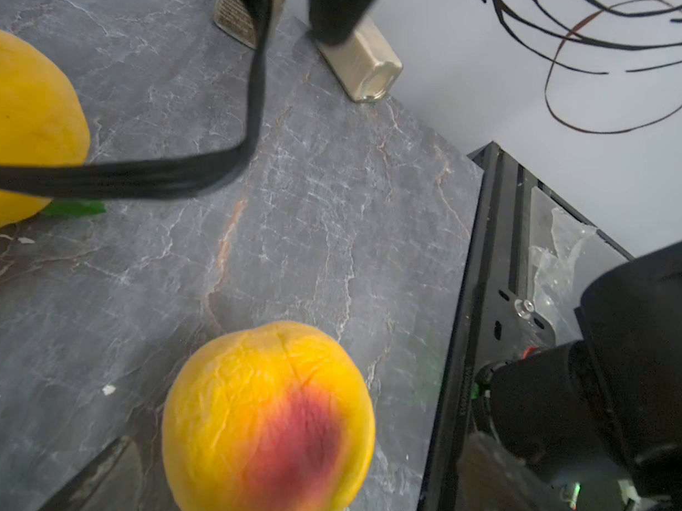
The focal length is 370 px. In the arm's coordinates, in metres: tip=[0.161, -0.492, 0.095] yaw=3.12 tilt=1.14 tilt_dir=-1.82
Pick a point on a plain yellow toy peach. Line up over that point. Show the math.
Plain yellow toy peach: at (267, 422)
Where the gripper would land: (271, 461)
Offset right in the image ≈ -0.002 m
Offset up in the image ≈ 0.009 m
Image right, in the arm's axes = (cos(yaw), sin(yaw)) = (cos(3.12), sin(3.12)) = (-1.000, 0.022)
Image up, in the arm's axes = (-sin(yaw), cos(yaw)) = (-0.022, -1.000)
Move = offset right * image right + offset up * image up = -0.002 * (-1.000, 0.022) + 0.009 * (-0.022, -1.000) = (0.002, -0.009) m
Target = tip + move = (0.161, -0.492) + (0.002, -0.009) = (0.163, -0.501) m
Distance to move = sqrt(0.002^2 + (-0.009)^2) = 0.009 m
Lined up to begin with (within 0.02 m)? 0.009 < 0.02, so yes
